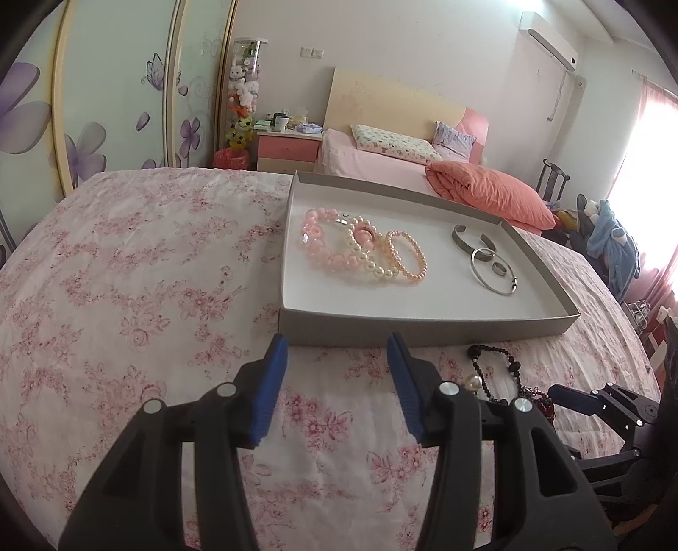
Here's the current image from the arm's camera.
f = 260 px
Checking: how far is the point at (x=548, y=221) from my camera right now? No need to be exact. 43 in.
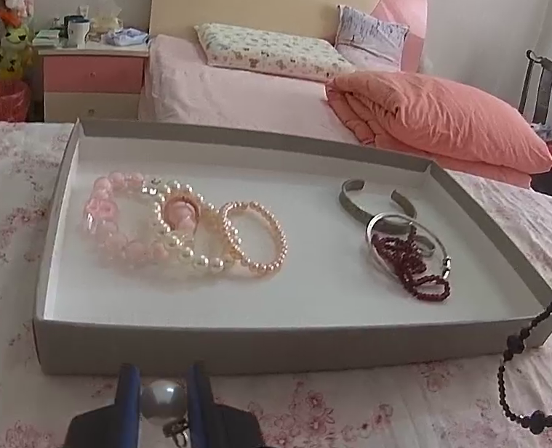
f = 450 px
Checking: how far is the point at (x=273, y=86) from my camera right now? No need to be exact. 65 in.
